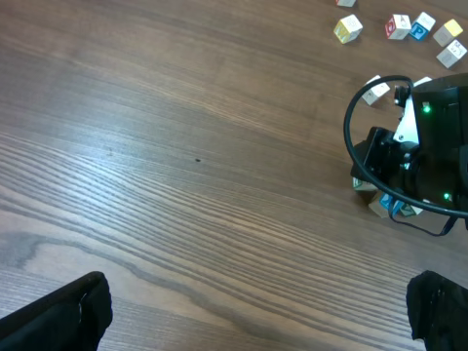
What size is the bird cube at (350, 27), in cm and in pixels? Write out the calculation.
Actual span ≈ 4.1 cm
Edge pixels: (337, 34), (360, 22)
Apparent span = sqrt((360 - 337)^2 + (34 - 22)^2) = 26 px
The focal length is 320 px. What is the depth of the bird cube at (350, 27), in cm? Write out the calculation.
Distance = focal length * actual span / apparent span = 320 * 4.1 / 26 = 50.5 cm
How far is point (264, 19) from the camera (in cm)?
53.0
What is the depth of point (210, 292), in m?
0.40
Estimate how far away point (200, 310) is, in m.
0.39
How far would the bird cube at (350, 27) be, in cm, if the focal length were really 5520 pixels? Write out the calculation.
Distance = focal length * actual span / apparent span = 5520 * 4.1 / 26 = 870.5 cm
